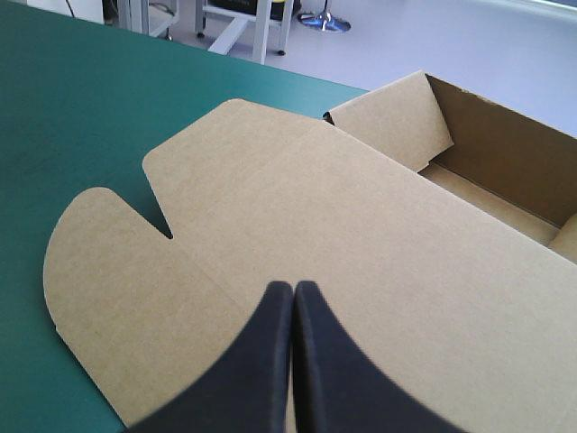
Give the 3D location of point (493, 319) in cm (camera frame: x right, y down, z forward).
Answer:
(13.7, 8.3, 29.9)

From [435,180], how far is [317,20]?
3662mm

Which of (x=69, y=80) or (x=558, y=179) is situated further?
(x=69, y=80)

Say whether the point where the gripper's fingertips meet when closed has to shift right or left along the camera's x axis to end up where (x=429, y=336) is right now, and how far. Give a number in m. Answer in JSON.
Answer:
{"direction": "right", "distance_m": 0.093}

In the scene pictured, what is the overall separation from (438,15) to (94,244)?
14.978 feet

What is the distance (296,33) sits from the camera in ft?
11.55

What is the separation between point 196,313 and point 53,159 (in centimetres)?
27.1

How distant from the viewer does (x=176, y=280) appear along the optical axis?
0.34 meters

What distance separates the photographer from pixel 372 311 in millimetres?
310

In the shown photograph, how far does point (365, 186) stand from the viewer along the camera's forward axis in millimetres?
381

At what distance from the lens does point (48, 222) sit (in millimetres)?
407

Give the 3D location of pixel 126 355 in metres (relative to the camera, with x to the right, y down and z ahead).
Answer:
(-0.111, 0.110, 0.309)

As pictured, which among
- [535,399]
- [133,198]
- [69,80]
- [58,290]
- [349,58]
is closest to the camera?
[535,399]

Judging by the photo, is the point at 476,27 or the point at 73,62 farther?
the point at 476,27

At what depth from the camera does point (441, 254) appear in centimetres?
33.3

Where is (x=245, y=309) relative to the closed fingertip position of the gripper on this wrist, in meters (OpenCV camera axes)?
(-0.031, 0.050, 0.197)

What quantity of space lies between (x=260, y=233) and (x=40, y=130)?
324mm

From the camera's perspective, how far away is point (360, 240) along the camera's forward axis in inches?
13.65

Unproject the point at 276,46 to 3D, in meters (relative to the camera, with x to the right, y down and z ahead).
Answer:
(-0.082, -1.115, 3.338)

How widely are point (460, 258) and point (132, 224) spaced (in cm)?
26.2

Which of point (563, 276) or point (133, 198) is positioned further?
point (133, 198)

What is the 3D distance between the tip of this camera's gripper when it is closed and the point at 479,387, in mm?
209

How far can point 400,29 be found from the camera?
152.41 inches

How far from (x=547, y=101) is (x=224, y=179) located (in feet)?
10.79

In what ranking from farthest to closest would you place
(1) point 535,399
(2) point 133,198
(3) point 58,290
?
(2) point 133,198 → (3) point 58,290 → (1) point 535,399

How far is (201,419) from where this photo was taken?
61 millimetres

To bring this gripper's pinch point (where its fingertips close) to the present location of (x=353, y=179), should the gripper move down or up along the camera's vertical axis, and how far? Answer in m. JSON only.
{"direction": "up", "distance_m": 0.047}
